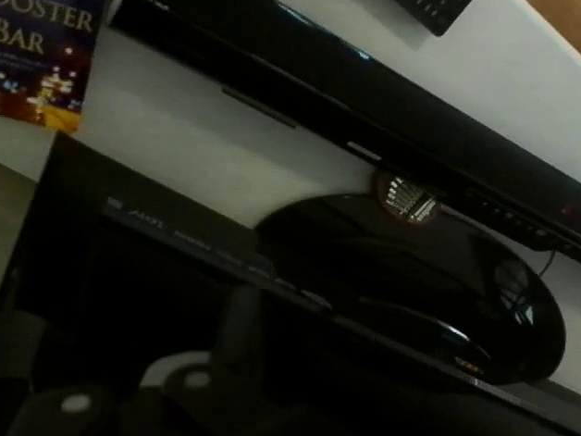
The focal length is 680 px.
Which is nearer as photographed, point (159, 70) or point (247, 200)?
point (159, 70)

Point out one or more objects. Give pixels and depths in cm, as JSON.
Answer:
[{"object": "blue book", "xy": [19, 9], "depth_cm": 49.4}]

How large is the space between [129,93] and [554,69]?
36.6cm

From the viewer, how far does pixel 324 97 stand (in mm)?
490

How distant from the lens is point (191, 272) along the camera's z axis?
0.48m

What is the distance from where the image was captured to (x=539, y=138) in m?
0.62

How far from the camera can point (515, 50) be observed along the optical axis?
578mm

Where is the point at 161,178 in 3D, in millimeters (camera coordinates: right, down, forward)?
(-112, -35, 596)

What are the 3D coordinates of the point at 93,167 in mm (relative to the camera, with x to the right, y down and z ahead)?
(-147, -38, 517)

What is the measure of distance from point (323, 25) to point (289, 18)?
4.8 cm

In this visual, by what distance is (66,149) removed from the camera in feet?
1.69

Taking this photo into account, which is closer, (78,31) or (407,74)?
(78,31)

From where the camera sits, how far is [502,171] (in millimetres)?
565

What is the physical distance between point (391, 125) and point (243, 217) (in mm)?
177

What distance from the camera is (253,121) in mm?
582

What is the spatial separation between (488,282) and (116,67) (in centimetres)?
41.7

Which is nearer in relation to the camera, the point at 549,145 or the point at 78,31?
the point at 78,31

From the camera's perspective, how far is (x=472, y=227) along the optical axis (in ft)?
2.16
